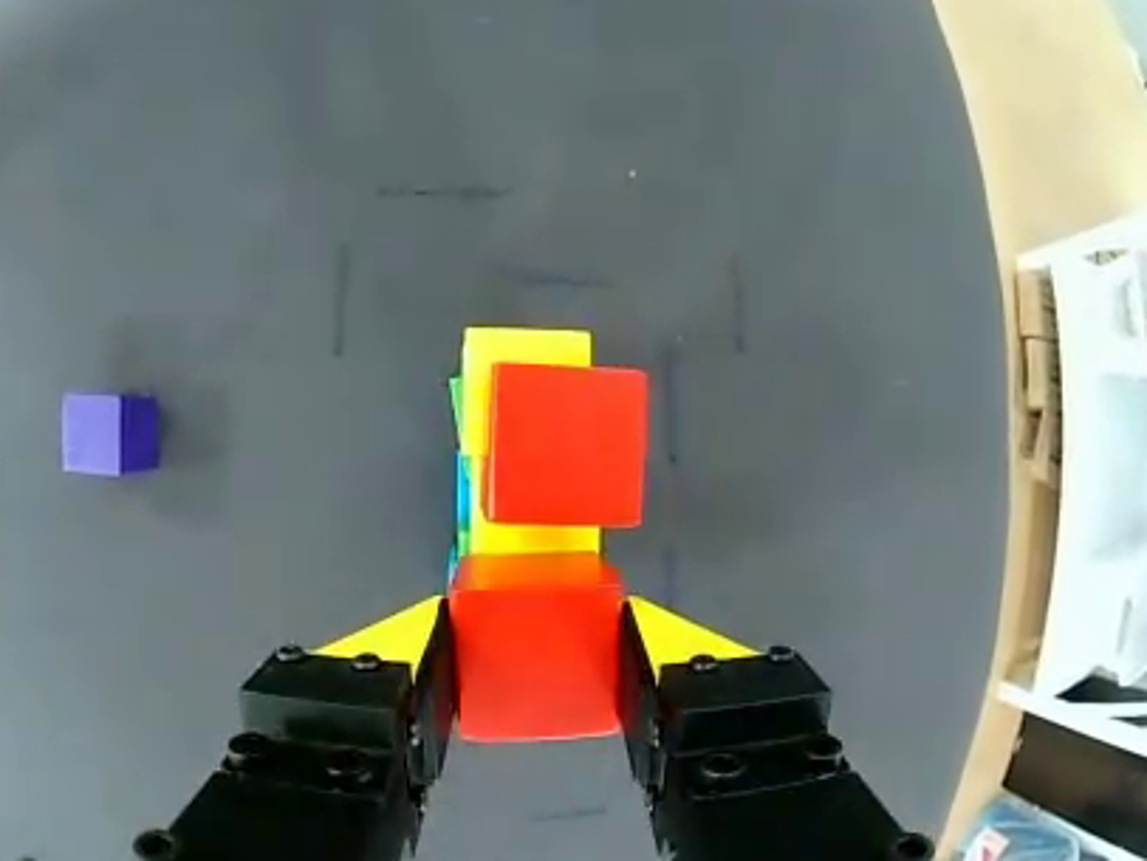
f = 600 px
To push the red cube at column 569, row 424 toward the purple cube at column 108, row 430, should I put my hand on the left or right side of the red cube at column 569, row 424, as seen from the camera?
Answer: right
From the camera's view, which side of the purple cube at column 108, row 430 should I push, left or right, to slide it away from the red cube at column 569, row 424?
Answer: right
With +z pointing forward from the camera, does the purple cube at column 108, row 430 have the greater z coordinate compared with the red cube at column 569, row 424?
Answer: yes
